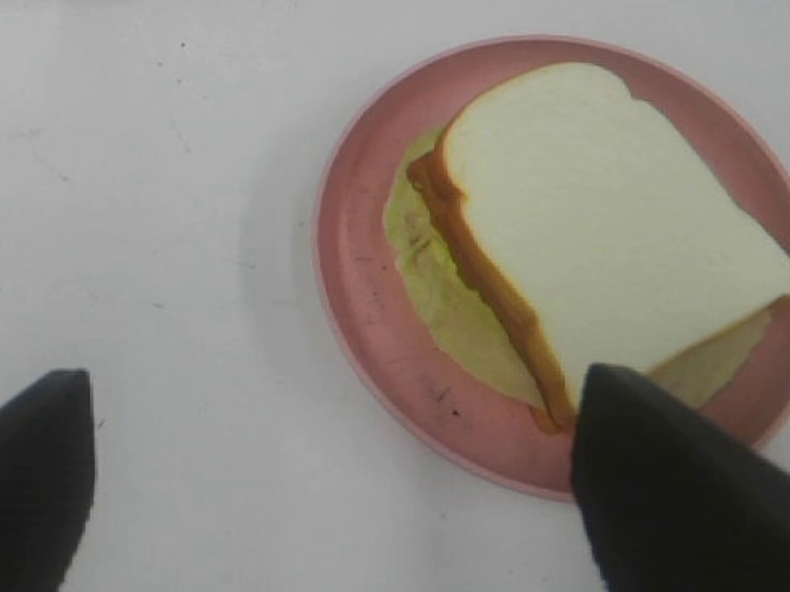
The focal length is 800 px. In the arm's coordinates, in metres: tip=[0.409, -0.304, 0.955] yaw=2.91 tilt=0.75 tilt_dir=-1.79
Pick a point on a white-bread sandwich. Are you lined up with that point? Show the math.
White-bread sandwich: at (608, 230)
Spot straight below the gripper: (330, 497)
Gap right in the image ~ 0.107 m
Gap up in the image ~ 0.094 m
Image right, in the arm's axes = (cos(yaw), sin(yaw)) = (cos(2.91), sin(2.91)) = (-0.973, 0.230)
Image up, in the arm's axes = (-sin(yaw), cos(yaw)) = (-0.230, -0.973)
Move = gap right * image right + gap up * image up = 0.107 * (-0.973, 0.230) + 0.094 * (-0.230, -0.973) = (-0.126, -0.067) m
Goal = tip + move = (0.409, -0.304) + (-0.126, -0.067) = (0.283, -0.371) m
Length of the move = sqrt((-0.126)**2 + (-0.067)**2) = 0.143 m
Lined up (within 0.02 m)? 0.143 >= 0.02, so no
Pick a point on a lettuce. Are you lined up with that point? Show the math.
Lettuce: at (420, 240)
Spot straight below the gripper: (330, 497)
Gap right in the image ~ 0.039 m
Gap up in the image ~ 0.101 m
Image right, in the arm's axes = (cos(yaw), sin(yaw)) = (cos(2.91), sin(2.91)) = (-0.973, 0.230)
Image up, in the arm's axes = (-sin(yaw), cos(yaw)) = (-0.230, -0.973)
Move = gap right * image right + gap up * image up = 0.039 * (-0.973, 0.230) + 0.101 * (-0.230, -0.973) = (-0.061, -0.089) m
Goal = tip + move = (0.409, -0.304) + (-0.061, -0.089) = (0.348, -0.393) m
Length of the move = sqrt((-0.061)**2 + (-0.089)**2) = 0.108 m
Lined up (within 0.02 m)? 0.108 >= 0.02, so no
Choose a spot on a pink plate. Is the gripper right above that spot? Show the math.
Pink plate: at (353, 264)
Spot straight below the gripper: (330, 497)
Gap right in the image ~ 0.011 m
Gap up in the image ~ 0.096 m
Image right, in the arm's axes = (cos(yaw), sin(yaw)) = (cos(2.91), sin(2.91)) = (-0.973, 0.230)
Image up, in the arm's axes = (-sin(yaw), cos(yaw)) = (-0.230, -0.973)
Move = gap right * image right + gap up * image up = 0.011 * (-0.973, 0.230) + 0.096 * (-0.230, -0.973) = (-0.033, -0.091) m
Goal = tip + move = (0.409, -0.304) + (-0.033, -0.091) = (0.376, -0.395) m
Length of the move = sqrt((-0.033)**2 + (-0.091)**2) = 0.097 m
Lined up (within 0.02 m)? 0.097 >= 0.02, so no
